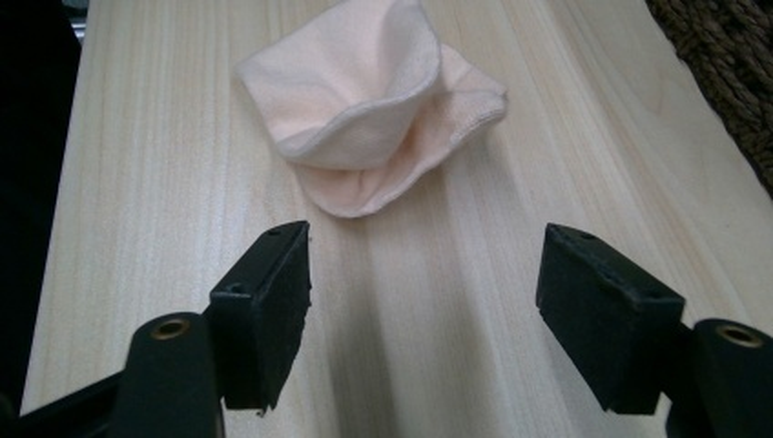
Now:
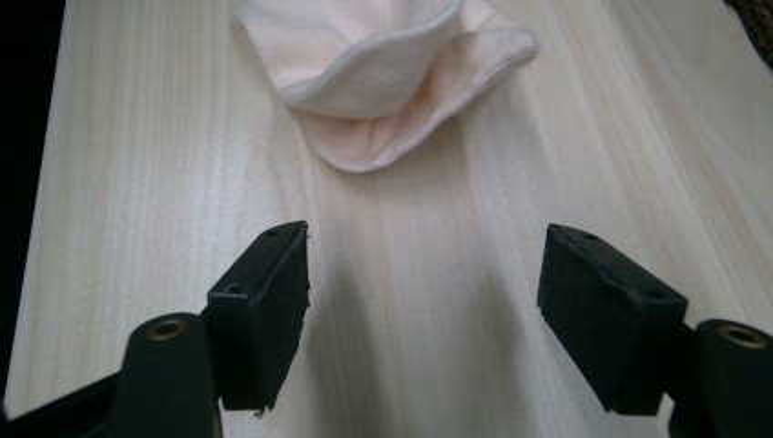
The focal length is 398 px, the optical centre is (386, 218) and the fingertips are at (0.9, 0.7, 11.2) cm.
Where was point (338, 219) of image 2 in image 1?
[330, 260]
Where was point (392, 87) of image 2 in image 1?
[378, 145]
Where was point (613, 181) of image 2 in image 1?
[582, 221]
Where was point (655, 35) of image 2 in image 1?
[617, 86]
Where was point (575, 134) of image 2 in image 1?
[546, 178]
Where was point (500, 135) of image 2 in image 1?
[478, 180]
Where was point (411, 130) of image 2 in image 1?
[396, 180]
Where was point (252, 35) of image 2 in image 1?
[252, 92]
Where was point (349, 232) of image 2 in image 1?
[340, 273]
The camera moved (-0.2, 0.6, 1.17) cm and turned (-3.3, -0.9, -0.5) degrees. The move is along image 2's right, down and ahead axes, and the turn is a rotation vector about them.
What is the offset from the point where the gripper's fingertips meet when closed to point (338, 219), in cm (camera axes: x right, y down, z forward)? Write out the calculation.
Match in image 1: (330, 260)
Lens distortion: small
Corrected for the turn = (330, 260) rotated by (3.3, 0.9, 0.5) degrees = (336, 236)
Shift in y = 236 - 219 = 17 px
Pixels from centre = 236 - 218 = 18 px
Depth = (focal length * move down - pixels from centre * move ahead) / shift = (398 * 0.6 - 18 * 1.17) / 17 = (238.8 - 21.06) / 17 = 217.74 / 17 = 12.8 cm
Right of the camera = (x - centre x) * depth / focal length = (338 - 386) * 12.8 / 398 = -1.5 cm
Down from the camera = (y - centre y) * depth / focal length = (219 - 218) * 12.8 / 398 = 0.0 cm
Offset = (right, down, depth) - fingertips = (-1.5, 0.0, 12.8) - (0.9, 0.7, 11.2) = (-2.4, -0.7, 1.6) cm
Is that point where the fingertips would close? no
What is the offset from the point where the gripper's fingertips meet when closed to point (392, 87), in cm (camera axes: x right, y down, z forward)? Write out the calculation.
Match in image 1: (378, 145)
Lens distortion: small
Corrected for the turn = (378, 145) rotated by (3.3, 0.9, 0.5) degrees = (385, 121)
Shift in y = 121 - 87 = 34 px
Pixels from centre = 121 - 218 = -97 px
Depth = (focal length * move down - pixels from centre * move ahead) / shift = (398 * 0.6 - (-97) * 1.17) / 34 = (238.8 - (-113.49)) / 34 = 352.29 / 34 = 10.4 cm
Right of the camera = (x - centre x) * depth / focal length = (392 - 386) * 10.4 / 398 = 0.2 cm
Down from the camera = (y - centre y) * depth / focal length = (87 - 218) * 10.4 / 398 = -3.4 cm
Offset = (right, down, depth) - fingertips = (0.2, -3.4, 10.4) - (0.9, 0.7, 11.2) = (-0.7, -4.1, -0.8) cm
Is that point where the fingertips would close? no
